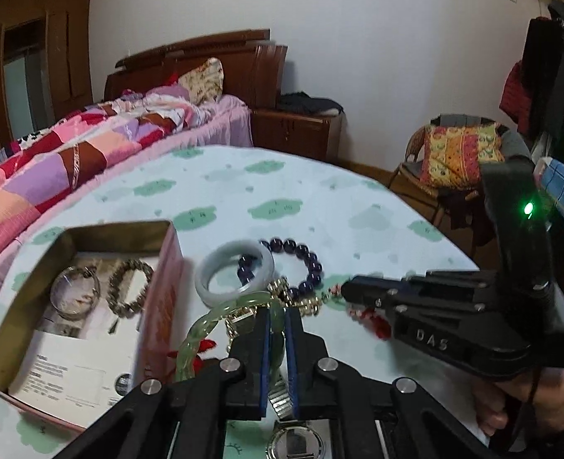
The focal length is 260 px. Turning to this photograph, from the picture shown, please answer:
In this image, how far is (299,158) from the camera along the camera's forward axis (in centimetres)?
45.4

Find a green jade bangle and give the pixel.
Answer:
[205, 328]

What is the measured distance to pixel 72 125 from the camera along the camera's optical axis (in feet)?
2.895

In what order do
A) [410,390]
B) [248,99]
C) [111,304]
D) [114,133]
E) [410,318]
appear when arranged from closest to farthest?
[410,390]
[410,318]
[111,304]
[114,133]
[248,99]

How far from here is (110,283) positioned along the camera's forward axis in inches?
8.10

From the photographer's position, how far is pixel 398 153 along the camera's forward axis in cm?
171.4

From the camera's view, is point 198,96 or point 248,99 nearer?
point 198,96

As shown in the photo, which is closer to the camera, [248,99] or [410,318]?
[410,318]

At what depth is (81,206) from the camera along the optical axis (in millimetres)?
321

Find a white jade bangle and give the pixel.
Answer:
(234, 271)

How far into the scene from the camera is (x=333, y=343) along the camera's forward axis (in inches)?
7.13

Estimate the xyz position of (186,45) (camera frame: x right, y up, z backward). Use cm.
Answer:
(-76.2, 154.3, -160.6)

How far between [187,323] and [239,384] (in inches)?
5.44

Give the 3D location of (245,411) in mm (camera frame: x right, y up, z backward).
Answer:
(-11, -54, -62)

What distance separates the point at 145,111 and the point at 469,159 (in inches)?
63.32

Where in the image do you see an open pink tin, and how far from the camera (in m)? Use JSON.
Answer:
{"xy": [166, 294], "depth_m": 0.184}

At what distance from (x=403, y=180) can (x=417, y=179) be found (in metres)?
0.131

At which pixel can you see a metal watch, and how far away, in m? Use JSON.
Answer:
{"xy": [295, 452], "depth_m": 0.106}

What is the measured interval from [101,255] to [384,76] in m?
1.865

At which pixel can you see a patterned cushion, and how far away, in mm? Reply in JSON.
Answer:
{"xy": [458, 156], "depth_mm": 865}

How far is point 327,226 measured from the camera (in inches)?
11.87

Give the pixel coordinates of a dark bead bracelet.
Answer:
(309, 260)

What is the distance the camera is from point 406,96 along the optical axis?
146.0 centimetres
